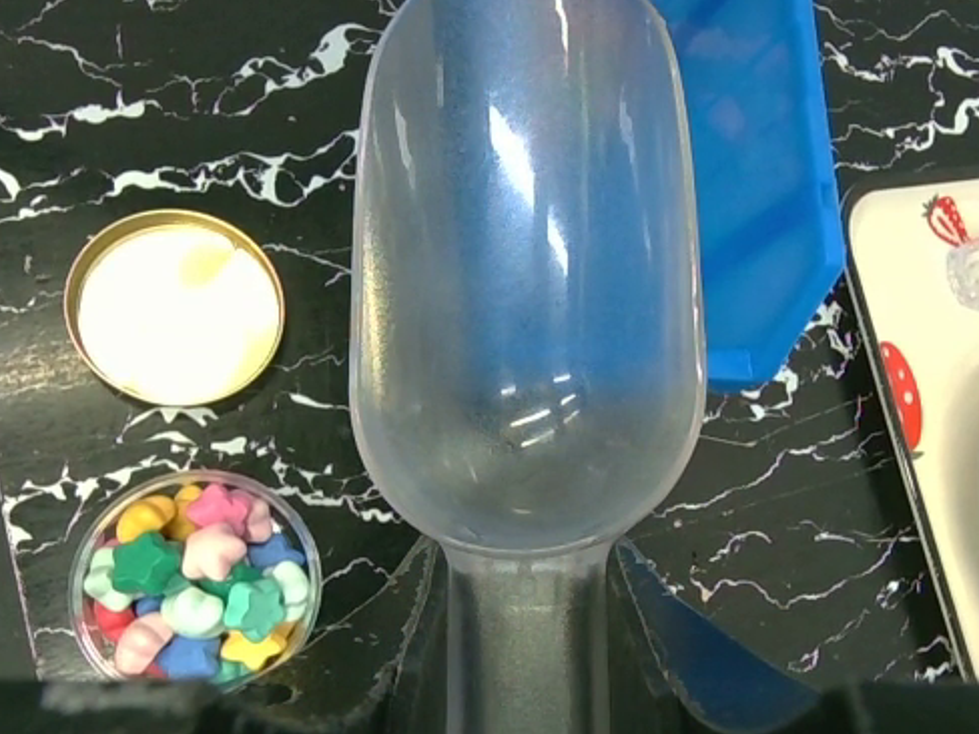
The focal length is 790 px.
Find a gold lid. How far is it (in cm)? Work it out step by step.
Location: (173, 295)
Edge pixels: (174, 211), (174, 404)
Size in pixels = 404 - 211 = 193 px
Actual size ≈ 8.5 cm
Distance = focal length * actual size / size in pixels = 790 * 8.5 / 193 = 34.8 cm
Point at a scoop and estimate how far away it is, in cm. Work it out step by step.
Location: (528, 355)
Edge pixels: (356, 436), (695, 436)
Size in pixels = 695 - 356 = 339 px
Actual size ≈ 5.3 cm
Distance = focal length * actual size / size in pixels = 790 * 5.3 / 339 = 12.4 cm
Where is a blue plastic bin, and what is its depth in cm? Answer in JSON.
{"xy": [739, 11], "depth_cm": 37.6}
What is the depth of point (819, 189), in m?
0.33
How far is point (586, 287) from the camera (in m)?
0.12
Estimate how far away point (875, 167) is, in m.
0.50
